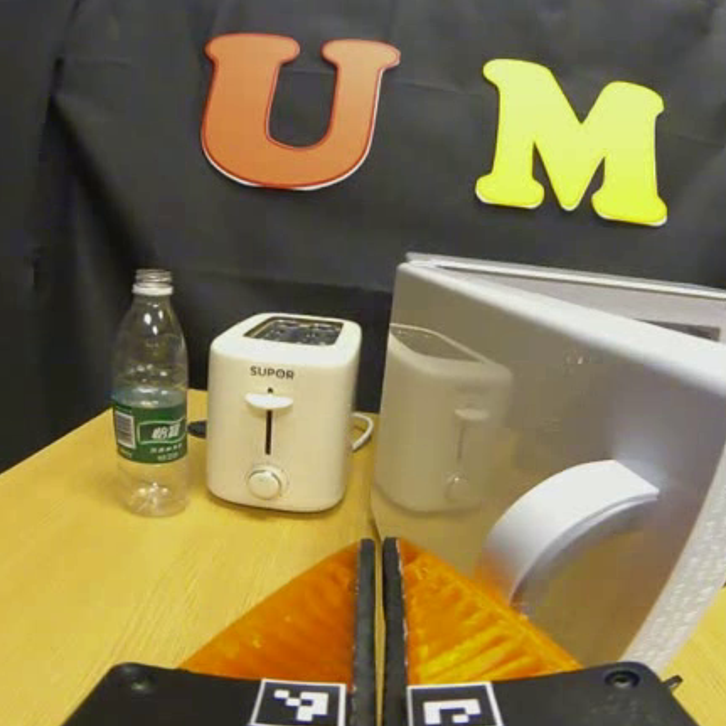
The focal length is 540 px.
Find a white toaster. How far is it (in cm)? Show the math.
Pixel: (285, 352)
Endpoints: (209, 405), (350, 418)
Apparent span = sqrt((350 - 209)^2 + (418 - 405)^2) = 142 px
Actual span ≈ 10.9 cm
Distance from the camera = focal length * actual span / apparent span = 540 * 10.9 / 142 = 41.5 cm
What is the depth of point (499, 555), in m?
0.124
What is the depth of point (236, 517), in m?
0.385
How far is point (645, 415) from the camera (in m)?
0.126
